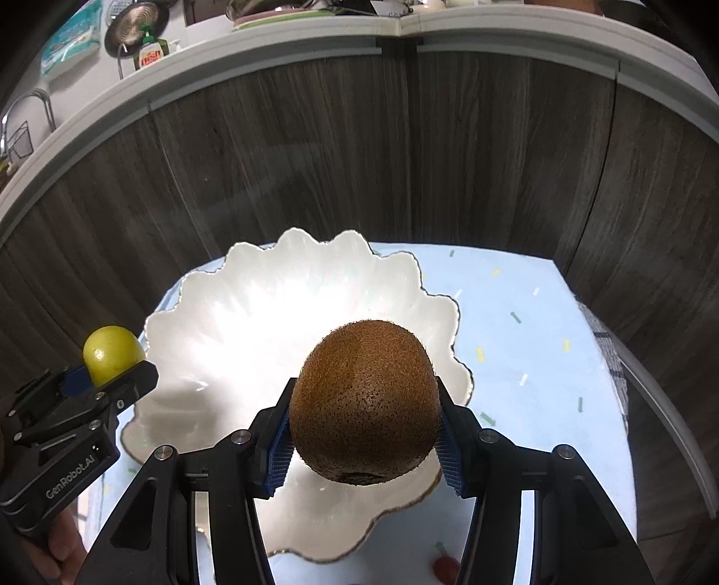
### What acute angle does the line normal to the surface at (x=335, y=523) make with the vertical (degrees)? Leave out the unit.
60

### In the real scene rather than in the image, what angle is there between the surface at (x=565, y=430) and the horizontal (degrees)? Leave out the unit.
0

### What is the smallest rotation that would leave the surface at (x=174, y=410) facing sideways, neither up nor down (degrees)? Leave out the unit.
40

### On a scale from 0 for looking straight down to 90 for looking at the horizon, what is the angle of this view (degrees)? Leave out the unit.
45

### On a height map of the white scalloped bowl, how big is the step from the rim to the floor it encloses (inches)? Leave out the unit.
2.4

